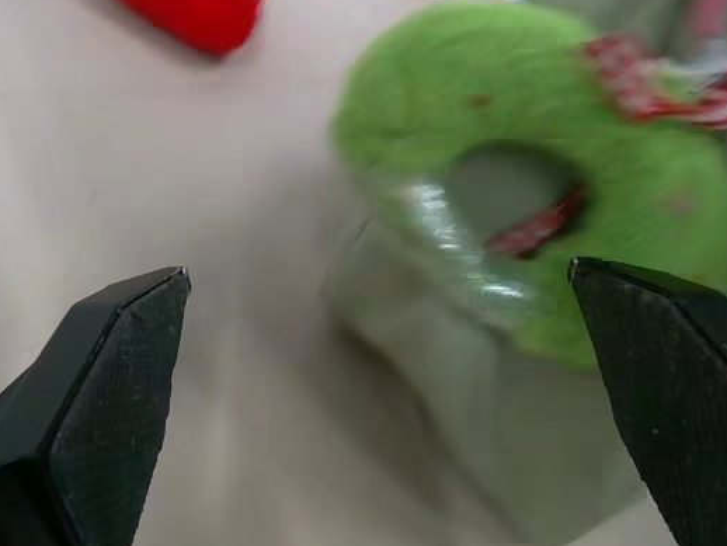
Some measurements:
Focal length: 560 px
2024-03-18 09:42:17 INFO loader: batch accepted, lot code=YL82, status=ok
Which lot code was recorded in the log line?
The lot code recorded was YL82.
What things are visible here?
A green fuzzy ring, a grey-green cloth-like item, a red object, some red and white checked material and two dark gripper fingers are in view.
Is it the point at (177, 14) or the point at (539, 75) that's closer to the camera? Answer in a sentence.
For the point at (177, 14) versus the point at (539, 75), closer to the camera is the point at (539, 75).
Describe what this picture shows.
A blurry close view from a gripper shows its two dark fingers over a pale surface, with a fuzzy green ring lying on something grey-green and part of a red object at the top edge.
What's the camera's distance to the point at (545, 188) in mm? Answer in a sentence.
In camera coordinates, the point at (545, 188) has a depth of 121 millimetres.
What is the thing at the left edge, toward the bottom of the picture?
A dark gripper finger
